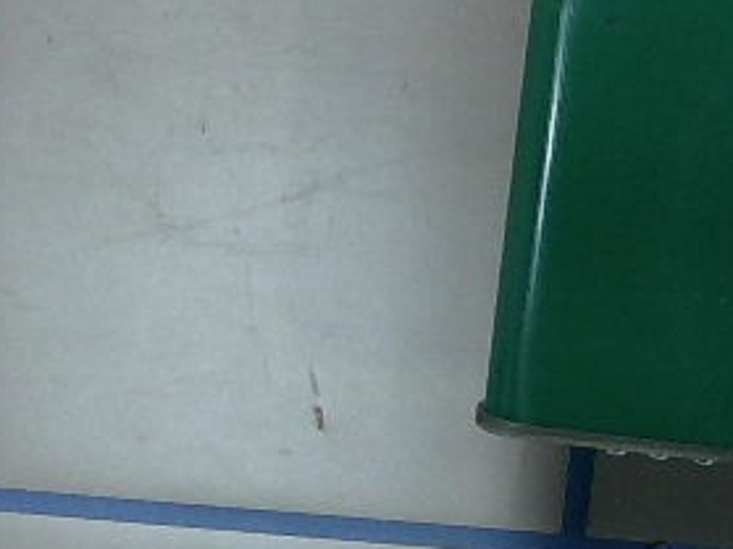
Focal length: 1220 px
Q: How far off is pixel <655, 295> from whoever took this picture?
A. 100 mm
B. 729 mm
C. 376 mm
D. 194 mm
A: C
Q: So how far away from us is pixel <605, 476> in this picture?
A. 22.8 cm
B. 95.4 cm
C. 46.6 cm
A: C
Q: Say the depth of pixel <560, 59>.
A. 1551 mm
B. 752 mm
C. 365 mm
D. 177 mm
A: C
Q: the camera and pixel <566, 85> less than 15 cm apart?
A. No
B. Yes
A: A
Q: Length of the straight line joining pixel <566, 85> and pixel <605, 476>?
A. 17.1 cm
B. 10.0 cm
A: A
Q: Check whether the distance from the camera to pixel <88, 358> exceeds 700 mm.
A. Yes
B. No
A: B
